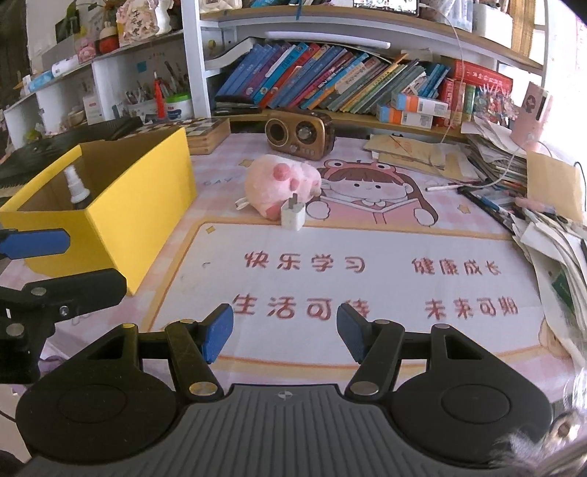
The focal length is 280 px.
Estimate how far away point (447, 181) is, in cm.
45.5
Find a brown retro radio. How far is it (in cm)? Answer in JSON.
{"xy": [300, 133], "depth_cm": 48.5}
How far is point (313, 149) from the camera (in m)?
0.497
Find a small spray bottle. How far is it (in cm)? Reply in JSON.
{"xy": [77, 185], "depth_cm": 29.5}
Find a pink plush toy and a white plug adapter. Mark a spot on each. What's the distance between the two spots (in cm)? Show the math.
Pink plush toy: at (281, 185), depth ≈ 34.0 cm
White plug adapter: at (292, 215), depth ≈ 33.9 cm
Offset across the image ≈ 4.0 cm
Depth offset = 34.0 - 33.9 = 0.1 cm
Straight-line distance = sqrt(offset across the image^2 + depth offset^2) = sqrt(4.0^2 + 0.1^2) = 4.0 cm
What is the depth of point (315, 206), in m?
0.397
